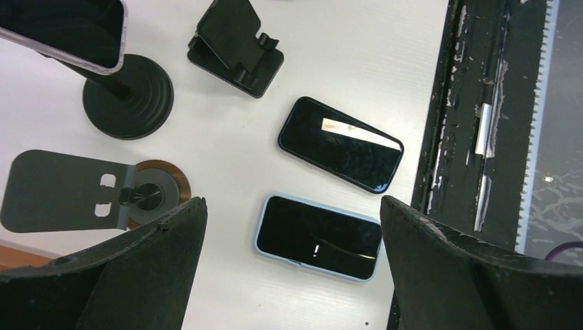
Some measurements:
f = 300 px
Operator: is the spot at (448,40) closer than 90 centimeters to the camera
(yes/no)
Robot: yes
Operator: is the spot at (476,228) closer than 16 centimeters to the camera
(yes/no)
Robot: no
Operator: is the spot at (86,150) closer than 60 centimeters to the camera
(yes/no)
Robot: yes
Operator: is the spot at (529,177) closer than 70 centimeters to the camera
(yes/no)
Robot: yes
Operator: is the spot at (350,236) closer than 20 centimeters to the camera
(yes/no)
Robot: no
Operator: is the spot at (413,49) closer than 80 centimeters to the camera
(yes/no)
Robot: yes
